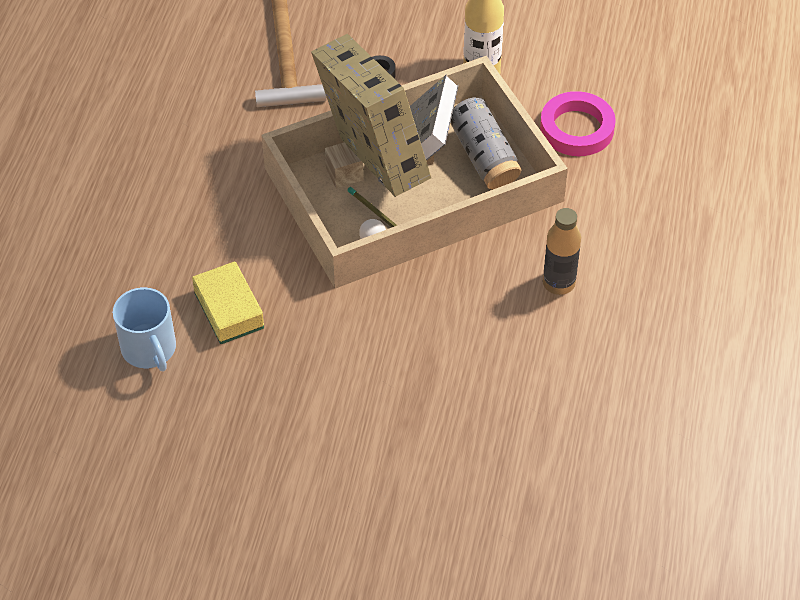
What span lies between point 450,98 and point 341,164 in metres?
0.192

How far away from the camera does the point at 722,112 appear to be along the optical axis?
2.759 metres

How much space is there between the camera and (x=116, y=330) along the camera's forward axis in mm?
2438

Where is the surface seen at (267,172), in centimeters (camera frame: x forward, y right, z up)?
(268.5, -20.3, 19.5)

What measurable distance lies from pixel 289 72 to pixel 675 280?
0.701m

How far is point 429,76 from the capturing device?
106.47 inches

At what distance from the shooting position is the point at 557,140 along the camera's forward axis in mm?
2693

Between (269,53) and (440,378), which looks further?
(269,53)

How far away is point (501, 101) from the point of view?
8.886 ft

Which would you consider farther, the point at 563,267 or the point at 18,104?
the point at 18,104

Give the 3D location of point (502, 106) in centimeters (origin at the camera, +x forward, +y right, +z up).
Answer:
(271.2, 15.8, 29.9)

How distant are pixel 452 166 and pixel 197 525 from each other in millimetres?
716

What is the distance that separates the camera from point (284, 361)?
247.2cm

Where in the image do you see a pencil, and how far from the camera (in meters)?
(371,207), 2.628 meters

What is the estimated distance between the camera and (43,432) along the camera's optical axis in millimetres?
2402

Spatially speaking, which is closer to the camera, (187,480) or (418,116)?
(187,480)

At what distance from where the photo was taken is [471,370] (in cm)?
246.2

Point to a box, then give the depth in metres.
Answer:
(372, 114), 2.436 metres

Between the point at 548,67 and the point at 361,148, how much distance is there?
41.3 cm
